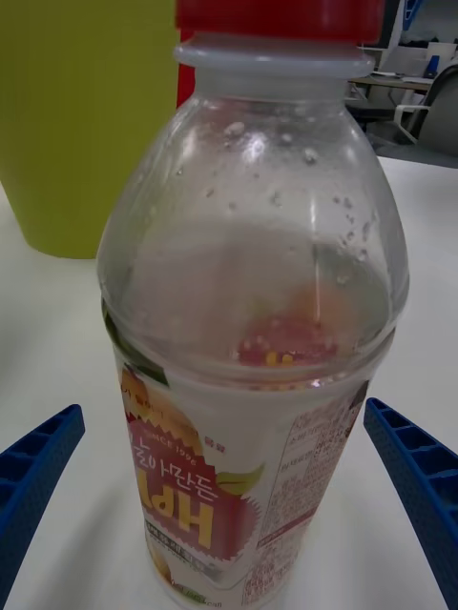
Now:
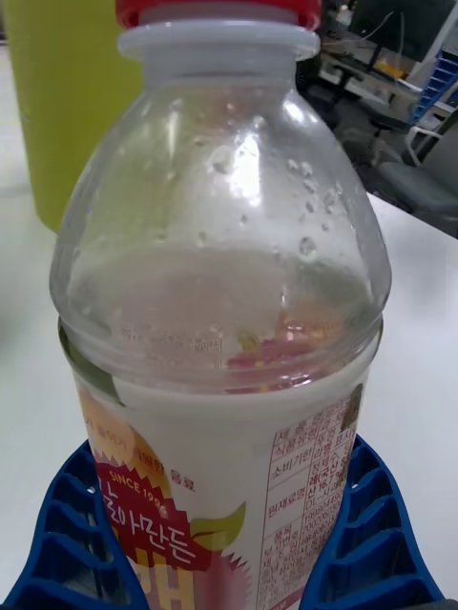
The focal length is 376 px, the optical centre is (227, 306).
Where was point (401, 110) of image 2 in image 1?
[380, 98]
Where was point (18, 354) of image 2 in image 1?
[16, 375]
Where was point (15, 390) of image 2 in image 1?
[16, 414]
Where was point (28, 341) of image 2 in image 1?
[26, 360]
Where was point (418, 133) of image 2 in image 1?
[404, 113]
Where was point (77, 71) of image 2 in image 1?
[16, 40]
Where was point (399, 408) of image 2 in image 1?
out of view
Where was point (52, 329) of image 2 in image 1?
[54, 341]
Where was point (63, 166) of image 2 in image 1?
[34, 166]
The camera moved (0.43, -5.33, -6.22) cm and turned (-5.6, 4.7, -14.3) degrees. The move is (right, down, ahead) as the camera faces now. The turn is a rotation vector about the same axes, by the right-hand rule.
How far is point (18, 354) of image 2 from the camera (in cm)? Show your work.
Match in image 1: (16, 375)
Lens distortion: small
Corrected for the turn = (16, 375) rotated by (5.6, -4.7, 14.3) degrees = (-31, 280)
Disparity in y = 280 − 354 = -74 px
Pixels from centre = 280 − 306 = -26 px
Depth = (focal length × move down − pixels from centre × move ahead) / disparity = (376 × (-5.33) − (-26) × (-6.22)) / (-74) = (-2004.08 − 161.72) / (-74) = -2165.8 / (-74) = 29.3 cm
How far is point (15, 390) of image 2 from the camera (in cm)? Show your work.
Match in image 1: (16, 414)
Lens distortion: small
Corrected for the turn = (16, 414) rotated by (5.6, -4.7, 14.3) degrees = (-39, 319)
Disparity in y = 319 − 390 = -71 px
Pixels from centre = 319 − 306 = 13 px
Depth = (focal length × move down − pixels from centre × move ahead) / disparity = (376 × (-5.33) − 13 × (-6.22)) / (-71) = (-2004.08 − (-80.86)) / (-71) = -1923.22 / (-71) = 27.1 cm
